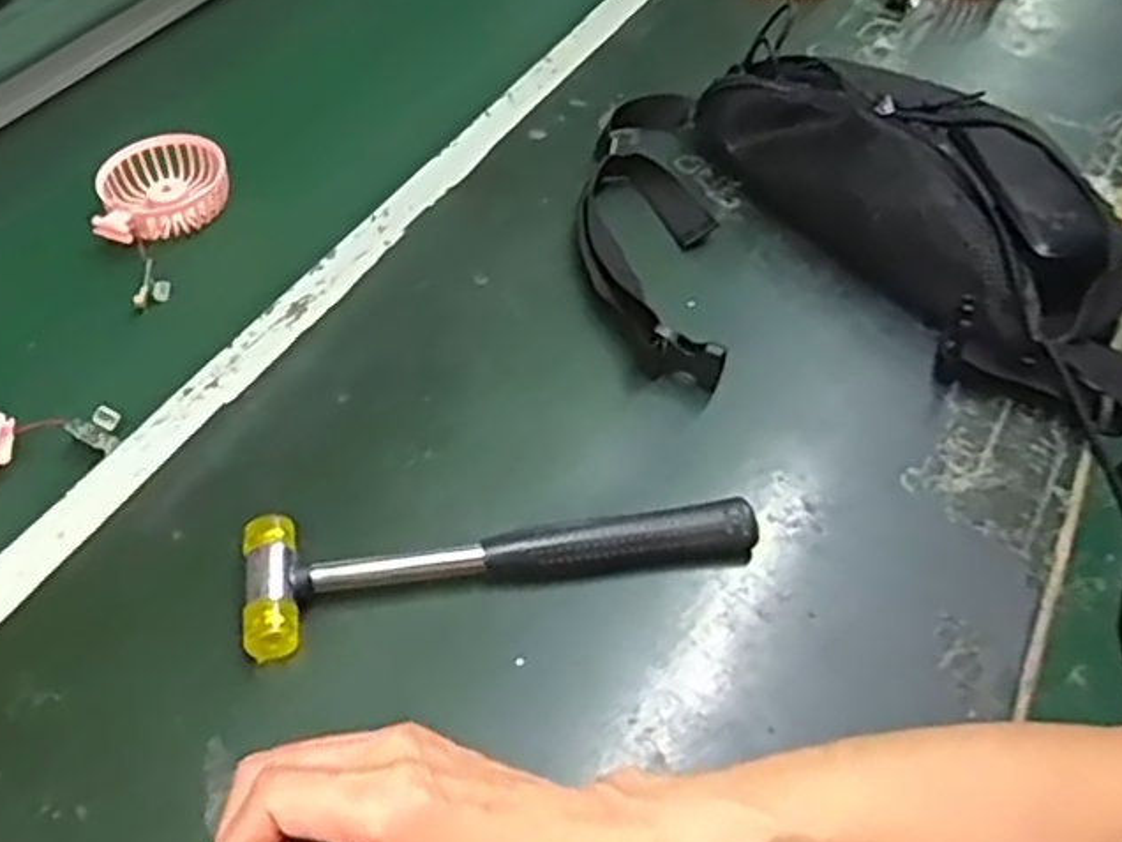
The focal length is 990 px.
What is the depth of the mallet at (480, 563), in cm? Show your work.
Opposite edges: (242, 572), (749, 556)
Actual span ≈ 23.9 cm
Span in pixels = √((749 - 242)² + (572 - 556)²) = 507 px
Depth = focal length · actual span / span in pixels = 990 · 23.9 / 507 = 46.7 cm
